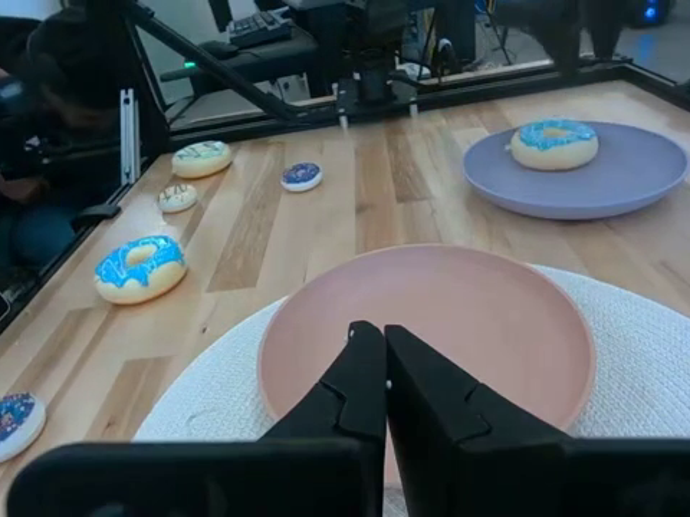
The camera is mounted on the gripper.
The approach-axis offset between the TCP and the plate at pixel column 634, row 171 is 348 millimetres.
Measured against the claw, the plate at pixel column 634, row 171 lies right.
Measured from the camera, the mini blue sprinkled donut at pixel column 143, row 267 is 406 millimetres away.
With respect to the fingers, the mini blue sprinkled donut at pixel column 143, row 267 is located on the left.
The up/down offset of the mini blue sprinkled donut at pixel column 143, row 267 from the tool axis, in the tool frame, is 90 millimetres down.
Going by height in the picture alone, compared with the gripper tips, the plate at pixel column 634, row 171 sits higher.
